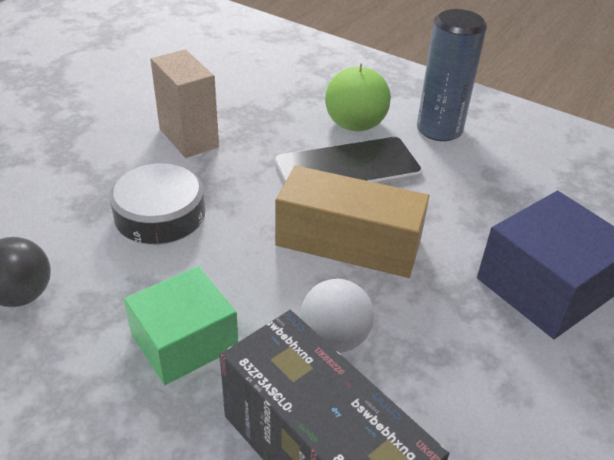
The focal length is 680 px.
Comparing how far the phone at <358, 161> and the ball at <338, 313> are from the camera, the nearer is the ball.
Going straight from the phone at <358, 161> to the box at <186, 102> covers 0.19 m.
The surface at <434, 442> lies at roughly 0.40 m from the camera.
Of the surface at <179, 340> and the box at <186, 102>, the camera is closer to the surface at <179, 340>.
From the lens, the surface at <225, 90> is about 0.82 m away.
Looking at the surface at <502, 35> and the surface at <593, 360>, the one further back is the surface at <502, 35>.
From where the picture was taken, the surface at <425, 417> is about 0.49 m away.
